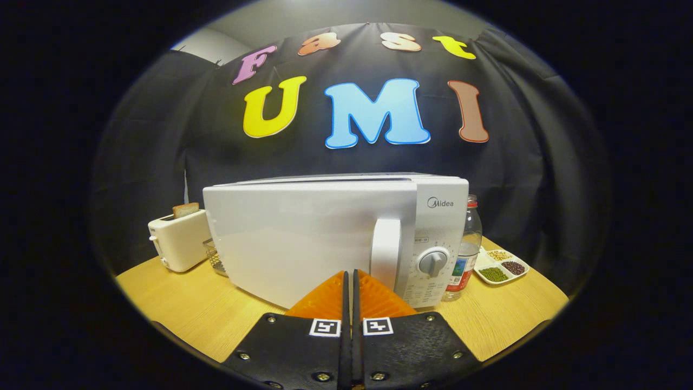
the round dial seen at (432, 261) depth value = 19.2 centimeters
